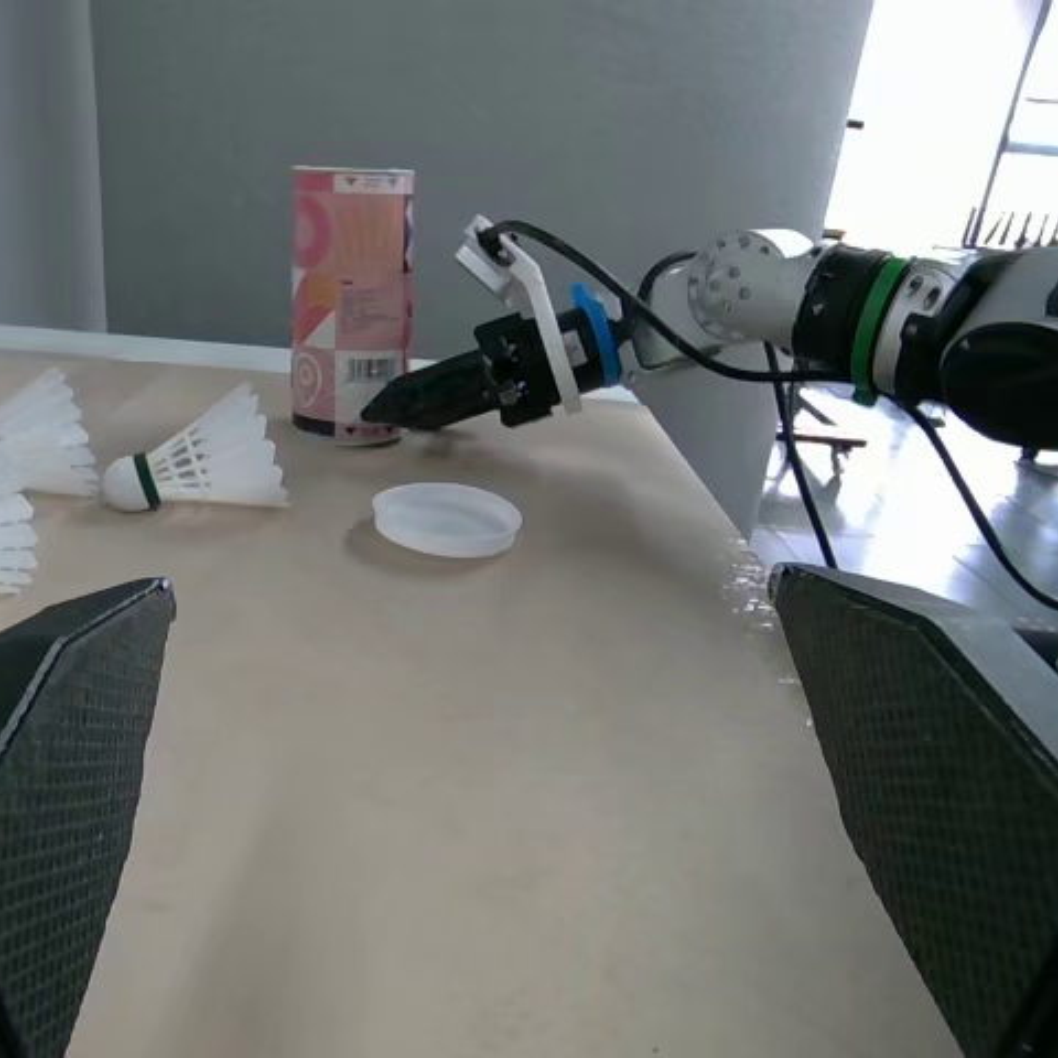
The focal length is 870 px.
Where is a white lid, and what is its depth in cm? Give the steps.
Position in the image: (439, 519)
Edges: (375, 520), (521, 520)
Apparent size = 521 - 375 = 146 px
True size: about 6.7 cm
Distance from the camera = focal length * true size / apparent size = 870 * 6.7 / 146 = 39.9 cm
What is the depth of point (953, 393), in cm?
35.9
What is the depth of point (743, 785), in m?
0.244
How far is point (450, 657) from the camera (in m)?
0.293
